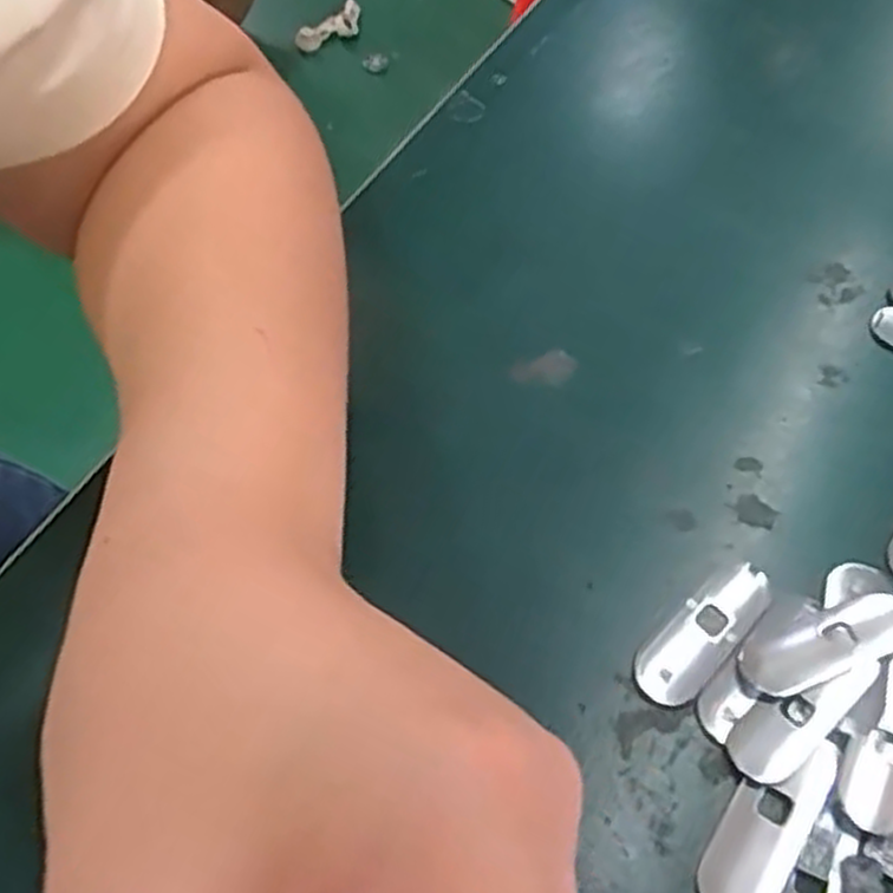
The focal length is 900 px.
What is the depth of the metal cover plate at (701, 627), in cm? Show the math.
Edge pixels: (753, 569), (645, 699)
True size ≈ 4.8 cm
Size in the image = √((753 - 645)² + (699 - 569)²) = 169 px
Depth = focal length · true size / size in the image = 900 · 4.8 / 169 = 25.6 cm
